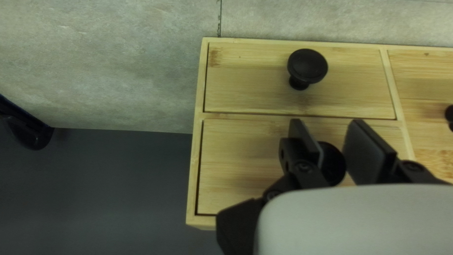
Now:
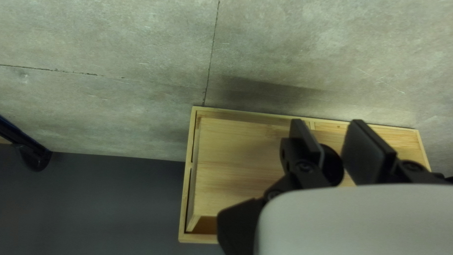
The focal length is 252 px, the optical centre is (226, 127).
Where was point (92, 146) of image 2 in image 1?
[93, 118]
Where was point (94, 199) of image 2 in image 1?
[101, 180]
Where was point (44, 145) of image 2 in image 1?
[40, 119]
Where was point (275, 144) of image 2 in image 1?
moved
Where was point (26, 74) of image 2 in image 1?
out of view
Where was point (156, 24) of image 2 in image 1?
out of view
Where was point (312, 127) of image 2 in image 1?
[388, 55]
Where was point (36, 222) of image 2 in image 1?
[38, 208]
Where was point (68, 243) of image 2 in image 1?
[74, 231]
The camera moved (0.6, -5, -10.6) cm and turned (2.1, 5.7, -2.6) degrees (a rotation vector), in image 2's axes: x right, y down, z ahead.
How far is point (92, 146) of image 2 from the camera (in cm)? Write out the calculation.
Same point in image 1: (93, 118)
Lens distortion: small
With the camera's turn undone = (93, 118) rotated by (-2.1, -5.7, 2.6) degrees = (60, 120)
Shift in x = 60 - 92 = -32 px
Pixels from centre = 60 - 226 = -166 px
Depth = (focal length * move right - pixels from centre * move ahead) / shift = (252 * 0.6 - (-166) * (-10.6)) / (-32) = (151.2 - 1759.6) / (-32) = -1608.4 / (-32) = 50.3 cm
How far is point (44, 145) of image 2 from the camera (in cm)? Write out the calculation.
Same point in image 1: (40, 119)
Lens distortion: small
With the camera's turn undone = (40, 119) rotated by (-2.1, -5.7, 2.6) degrees = (-1, 118)
Shift in x = -1 - 44 = -45 px
Pixels from centre = -1 - 226 = -227 px
Depth = (focal length * move right - pixels from centre * move ahead) / shift = (252 * 0.6 - (-227) * (-10.6)) / (-45) = (151.2 - 2406.2) / (-45) = -2255 / (-45) = 50.1 cm
